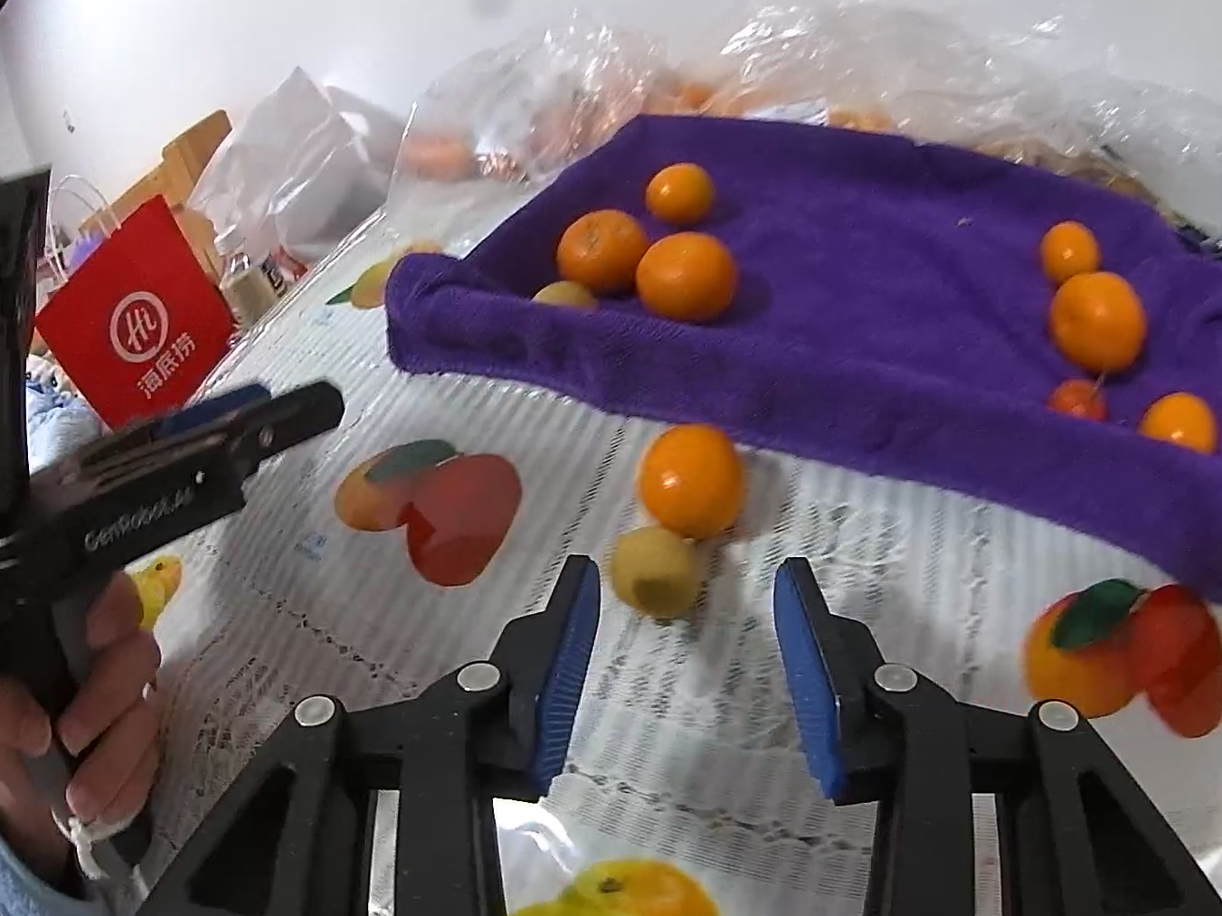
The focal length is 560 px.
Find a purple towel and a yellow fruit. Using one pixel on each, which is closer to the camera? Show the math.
Purple towel: pixel (857, 322), depth ≈ 21.5 cm
Yellow fruit: pixel (656, 571), depth ≈ 14.1 cm
Depths: 14.1 < 21.5
Answer: yellow fruit
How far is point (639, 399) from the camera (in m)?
0.19
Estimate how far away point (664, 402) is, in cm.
18.8
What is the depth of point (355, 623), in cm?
15.3
